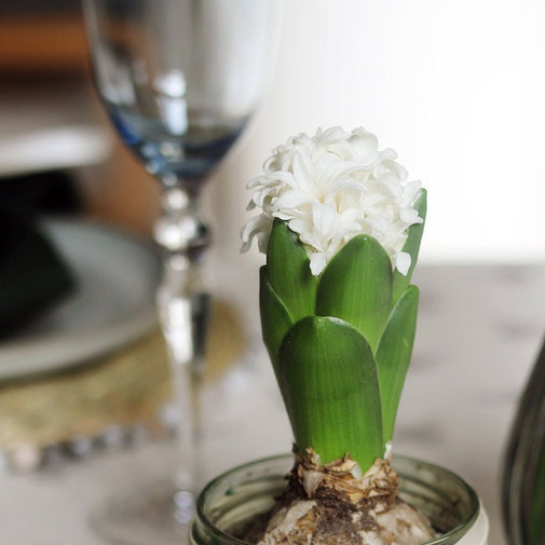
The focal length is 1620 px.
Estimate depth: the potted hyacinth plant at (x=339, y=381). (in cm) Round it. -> Somewhere near 41 centimetres.
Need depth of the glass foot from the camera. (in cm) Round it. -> 63 centimetres.
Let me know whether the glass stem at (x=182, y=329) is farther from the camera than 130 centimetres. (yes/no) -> no
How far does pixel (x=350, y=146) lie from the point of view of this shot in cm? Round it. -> 41 centimetres, roughly.
